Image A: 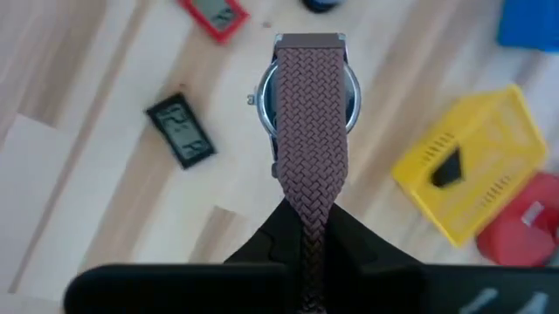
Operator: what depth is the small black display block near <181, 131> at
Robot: 24.5 centimeters.
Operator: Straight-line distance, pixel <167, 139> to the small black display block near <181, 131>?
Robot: 1.4 centimeters.
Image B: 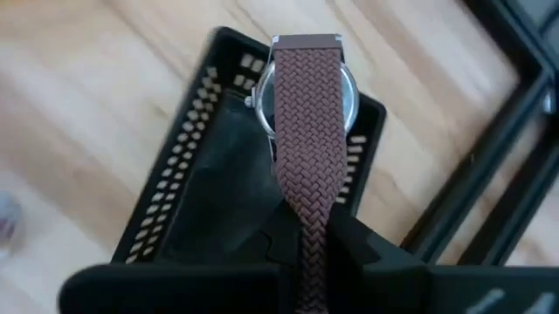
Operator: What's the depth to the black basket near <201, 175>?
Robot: 19.4 centimeters.
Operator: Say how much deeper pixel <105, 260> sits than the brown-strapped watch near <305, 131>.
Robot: 8.7 centimeters.
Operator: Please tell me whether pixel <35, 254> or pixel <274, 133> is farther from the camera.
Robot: Pixel <35, 254>.
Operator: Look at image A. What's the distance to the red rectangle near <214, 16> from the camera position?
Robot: 23.4 centimeters.
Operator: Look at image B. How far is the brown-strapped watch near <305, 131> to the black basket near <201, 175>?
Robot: 12.2 centimeters.
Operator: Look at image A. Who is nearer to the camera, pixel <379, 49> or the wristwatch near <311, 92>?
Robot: The wristwatch near <311, 92>.
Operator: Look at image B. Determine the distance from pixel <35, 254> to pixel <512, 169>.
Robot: 36.9 centimeters.
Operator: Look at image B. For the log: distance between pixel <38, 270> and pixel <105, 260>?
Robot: 3.5 centimeters.
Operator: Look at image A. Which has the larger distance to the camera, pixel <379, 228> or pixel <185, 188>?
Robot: Pixel <379, 228>.
